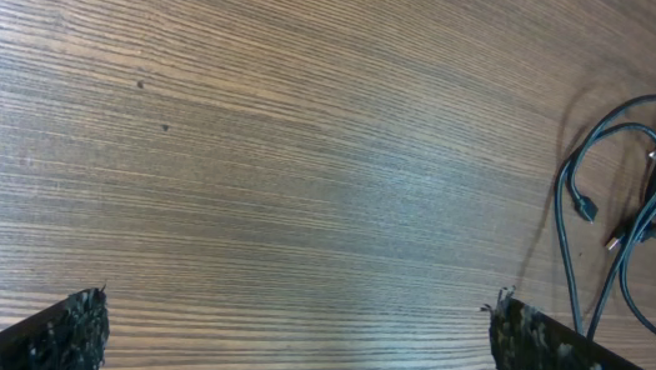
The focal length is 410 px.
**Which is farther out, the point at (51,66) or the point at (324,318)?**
The point at (324,318)

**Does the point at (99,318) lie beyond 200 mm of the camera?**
No

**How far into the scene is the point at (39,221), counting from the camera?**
204 mm

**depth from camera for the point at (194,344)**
256 mm

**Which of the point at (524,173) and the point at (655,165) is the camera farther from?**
The point at (655,165)

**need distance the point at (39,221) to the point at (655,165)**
514 mm

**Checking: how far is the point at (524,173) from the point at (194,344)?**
283 mm

